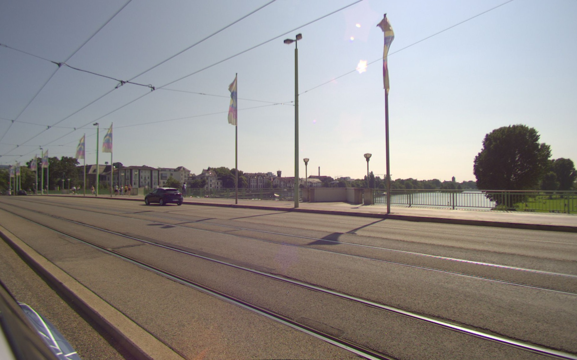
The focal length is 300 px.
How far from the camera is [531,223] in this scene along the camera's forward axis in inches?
432

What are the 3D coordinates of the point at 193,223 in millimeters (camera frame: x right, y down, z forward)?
(-3400, 1616, 11229)

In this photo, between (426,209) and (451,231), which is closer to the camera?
(451,231)

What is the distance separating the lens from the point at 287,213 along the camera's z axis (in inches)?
677

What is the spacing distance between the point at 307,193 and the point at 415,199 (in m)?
8.27

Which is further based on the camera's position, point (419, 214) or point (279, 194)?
point (279, 194)

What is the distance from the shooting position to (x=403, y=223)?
39.6 ft

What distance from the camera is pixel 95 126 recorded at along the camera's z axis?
45.2 m

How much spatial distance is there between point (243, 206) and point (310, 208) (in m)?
5.30

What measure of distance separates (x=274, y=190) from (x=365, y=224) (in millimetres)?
15327

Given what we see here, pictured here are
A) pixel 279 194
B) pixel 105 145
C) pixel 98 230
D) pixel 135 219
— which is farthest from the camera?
pixel 105 145

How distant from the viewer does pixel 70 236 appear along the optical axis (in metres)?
8.37

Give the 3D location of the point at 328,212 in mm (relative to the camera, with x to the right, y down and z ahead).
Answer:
(2473, 1797, 16712)

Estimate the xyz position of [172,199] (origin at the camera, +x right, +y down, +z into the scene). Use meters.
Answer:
(-8.51, 1.55, 22.75)

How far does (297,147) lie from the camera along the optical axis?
19.1 m

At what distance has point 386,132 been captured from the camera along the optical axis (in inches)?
594

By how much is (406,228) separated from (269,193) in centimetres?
1745

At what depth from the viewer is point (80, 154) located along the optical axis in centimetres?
4848

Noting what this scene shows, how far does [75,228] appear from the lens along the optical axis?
9886 millimetres

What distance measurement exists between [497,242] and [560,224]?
4912mm

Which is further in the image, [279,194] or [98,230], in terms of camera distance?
[279,194]

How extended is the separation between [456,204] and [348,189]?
7.81m

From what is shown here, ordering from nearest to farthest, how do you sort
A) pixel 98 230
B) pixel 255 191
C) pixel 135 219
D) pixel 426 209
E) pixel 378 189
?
1. pixel 98 230
2. pixel 135 219
3. pixel 426 209
4. pixel 378 189
5. pixel 255 191
